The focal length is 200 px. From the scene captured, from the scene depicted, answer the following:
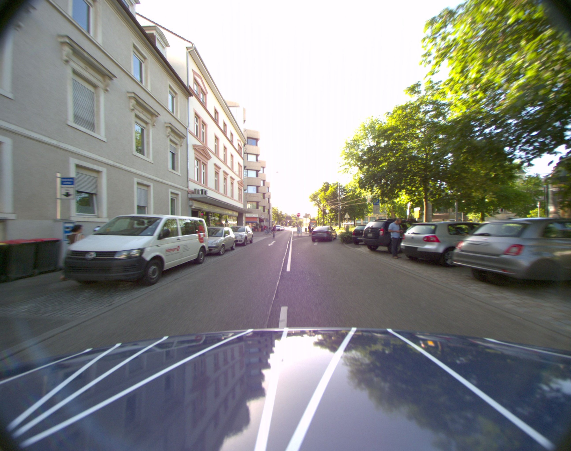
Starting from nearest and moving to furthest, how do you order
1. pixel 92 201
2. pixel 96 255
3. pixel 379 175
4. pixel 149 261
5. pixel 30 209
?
pixel 96 255, pixel 149 261, pixel 30 209, pixel 92 201, pixel 379 175

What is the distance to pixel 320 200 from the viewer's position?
216ft

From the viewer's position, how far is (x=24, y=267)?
5459mm

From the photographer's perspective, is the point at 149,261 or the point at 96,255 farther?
the point at 149,261

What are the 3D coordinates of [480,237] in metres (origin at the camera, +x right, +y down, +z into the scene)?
(4.76, 0.23, 4.91)

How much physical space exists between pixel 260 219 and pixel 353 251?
42921mm

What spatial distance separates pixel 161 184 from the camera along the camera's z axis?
488 inches

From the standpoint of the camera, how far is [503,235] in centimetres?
501

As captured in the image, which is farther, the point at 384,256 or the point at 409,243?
the point at 384,256

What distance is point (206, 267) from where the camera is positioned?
829 cm

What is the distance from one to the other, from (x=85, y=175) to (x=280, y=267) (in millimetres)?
8639

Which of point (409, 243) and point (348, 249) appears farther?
point (348, 249)

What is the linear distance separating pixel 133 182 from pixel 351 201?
50379 mm

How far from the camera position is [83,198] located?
937 cm

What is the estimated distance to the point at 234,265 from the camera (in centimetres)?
870

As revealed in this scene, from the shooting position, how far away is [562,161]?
680cm

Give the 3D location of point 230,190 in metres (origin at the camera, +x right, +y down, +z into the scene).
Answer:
(-7.26, -4.83, 25.86)

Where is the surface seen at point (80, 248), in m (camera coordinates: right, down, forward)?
(-4.89, 0.50, 4.76)

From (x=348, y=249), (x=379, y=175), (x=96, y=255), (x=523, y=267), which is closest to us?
(x=523, y=267)

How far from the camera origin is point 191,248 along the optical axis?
24.3 feet

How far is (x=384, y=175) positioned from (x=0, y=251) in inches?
555

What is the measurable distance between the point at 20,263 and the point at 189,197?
10.6 m

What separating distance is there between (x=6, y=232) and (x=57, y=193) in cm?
159
